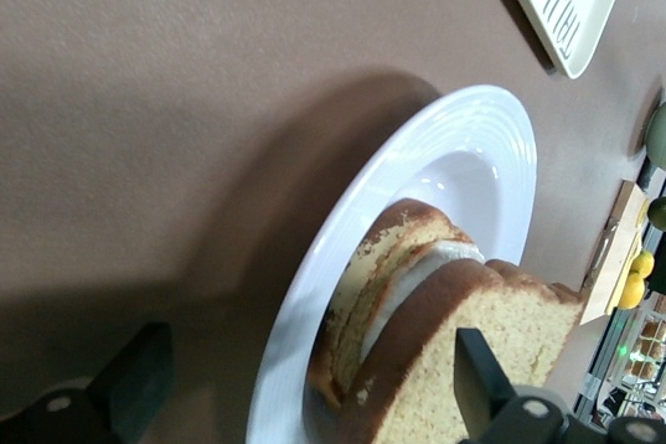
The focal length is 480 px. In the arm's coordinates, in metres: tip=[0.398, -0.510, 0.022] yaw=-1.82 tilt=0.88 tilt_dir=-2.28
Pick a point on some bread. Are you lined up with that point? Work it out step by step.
Bread: at (398, 414)
Going straight down, the gripper lands at: (305, 347)
Gap right in the image ≈ 0.018 m
Gap up in the image ≈ -0.027 m
Image right, in the arm's axes = (cos(yaw), sin(yaw)) = (cos(-1.82), sin(-1.82)) = (-0.247, -0.969)
Image up, in the arm's axes = (-sin(yaw), cos(yaw)) = (0.969, -0.247)
Move = gap right · image right + gap up · image up = 0.018 · (-0.247, -0.969) + (-0.027) · (0.969, -0.247) = (-0.031, -0.011) m
Target = tip + move = (0.398, -0.510) + (-0.031, -0.011) = (0.367, -0.521) m
Distance to move = √((-0.031)² + (-0.011)²) = 0.033 m
Lined up (within 0.02 m)? 0.033 ≥ 0.02, so no
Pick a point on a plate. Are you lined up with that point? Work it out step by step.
Plate: at (461, 156)
Going straight down, the gripper lands at: (305, 347)
Gap right in the image ≈ 0.106 m
Gap up in the image ≈ 0.036 m
Image right, in the arm's axes = (cos(yaw), sin(yaw)) = (cos(-1.82), sin(-1.82)) = (-0.247, -0.969)
Image up, in the arm's axes = (-sin(yaw), cos(yaw)) = (0.969, -0.247)
Move = gap right · image right + gap up · image up = 0.106 · (-0.247, -0.969) + 0.036 · (0.969, -0.247) = (0.009, -0.112) m
Target = tip + move = (0.398, -0.510) + (0.009, -0.112) = (0.407, -0.622) m
Distance to move = √(0.009² + (-0.112)²) = 0.112 m
Lined up (within 0.02 m)? 0.112 ≥ 0.02, so no
